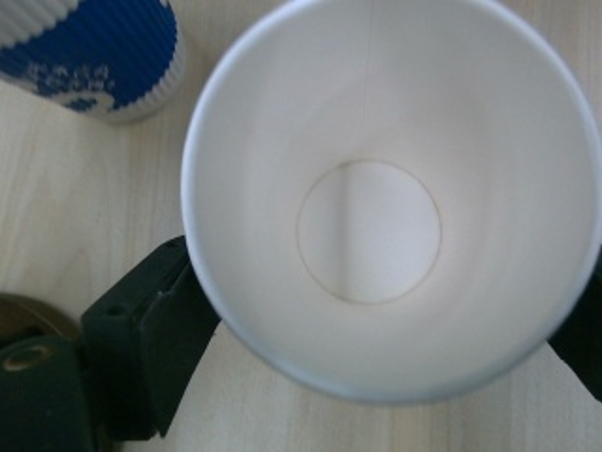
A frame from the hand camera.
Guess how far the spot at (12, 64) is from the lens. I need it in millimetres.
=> 122mm
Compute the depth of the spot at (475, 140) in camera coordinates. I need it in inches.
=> 3.5in
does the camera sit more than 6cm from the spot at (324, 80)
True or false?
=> true
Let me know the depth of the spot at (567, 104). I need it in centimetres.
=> 6.4cm
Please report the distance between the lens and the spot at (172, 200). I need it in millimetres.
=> 174mm
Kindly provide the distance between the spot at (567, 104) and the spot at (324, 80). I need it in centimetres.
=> 4.8cm
